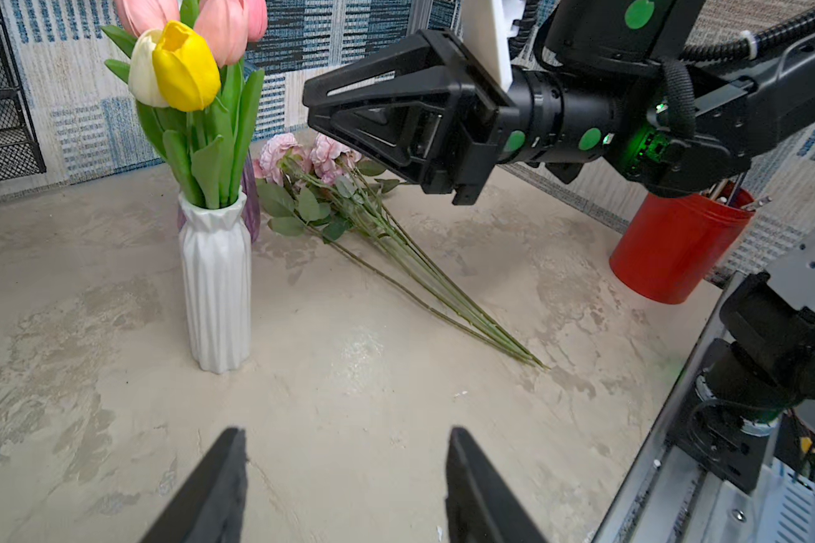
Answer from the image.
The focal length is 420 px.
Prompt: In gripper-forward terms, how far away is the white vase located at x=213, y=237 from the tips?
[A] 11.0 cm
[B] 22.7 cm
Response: B

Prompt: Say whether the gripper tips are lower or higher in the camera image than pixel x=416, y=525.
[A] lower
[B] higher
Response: B

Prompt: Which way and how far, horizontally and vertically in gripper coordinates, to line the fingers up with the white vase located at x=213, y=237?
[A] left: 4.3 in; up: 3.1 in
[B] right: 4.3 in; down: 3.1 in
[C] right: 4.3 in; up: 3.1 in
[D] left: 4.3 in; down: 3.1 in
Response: D

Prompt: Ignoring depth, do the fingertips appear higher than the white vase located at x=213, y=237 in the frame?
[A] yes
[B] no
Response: B

